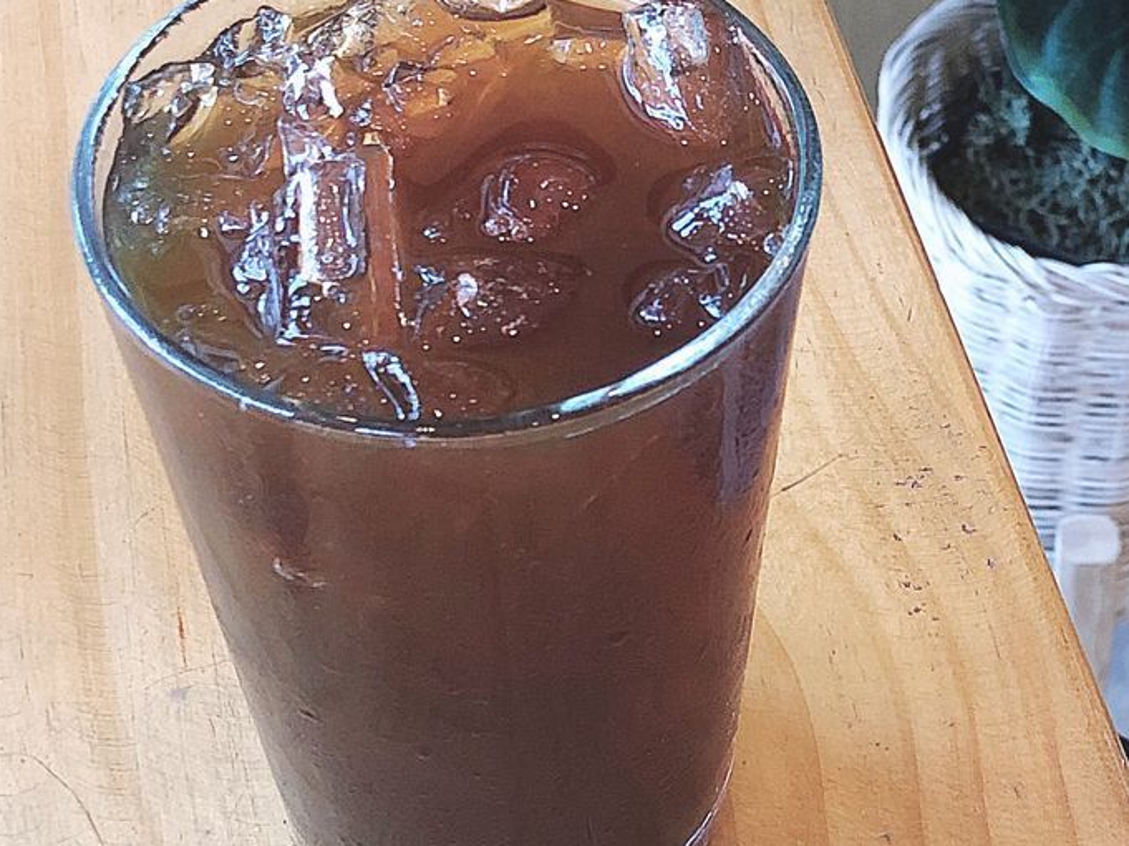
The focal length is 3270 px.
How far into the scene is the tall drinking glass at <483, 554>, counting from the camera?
0.414 metres.
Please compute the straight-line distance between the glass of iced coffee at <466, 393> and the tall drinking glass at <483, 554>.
0.021 metres.
